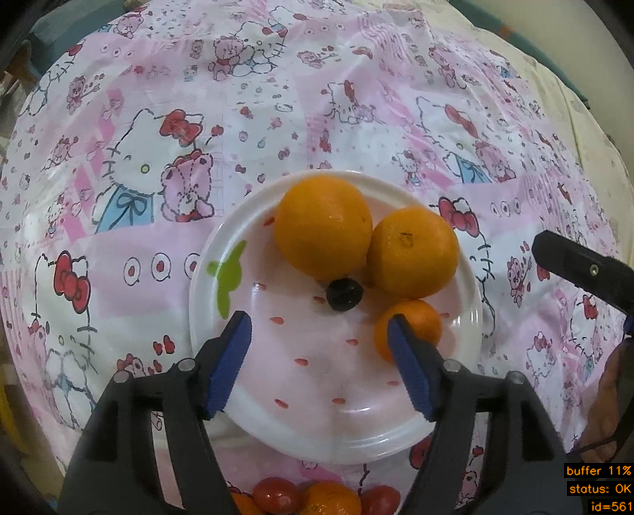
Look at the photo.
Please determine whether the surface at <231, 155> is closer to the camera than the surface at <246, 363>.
No.
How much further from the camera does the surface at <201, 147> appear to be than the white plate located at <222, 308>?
Approx. 0.032 metres.
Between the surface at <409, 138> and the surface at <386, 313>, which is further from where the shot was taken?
The surface at <409, 138>.
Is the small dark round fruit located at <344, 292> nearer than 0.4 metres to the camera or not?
Yes.
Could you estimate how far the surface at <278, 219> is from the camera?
Approx. 0.140 metres.
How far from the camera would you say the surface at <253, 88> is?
Approx. 0.198 metres.
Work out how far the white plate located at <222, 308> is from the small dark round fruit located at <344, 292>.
Approx. 0.075 metres.
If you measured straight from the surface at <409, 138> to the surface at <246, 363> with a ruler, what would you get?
Approx. 0.248 metres.
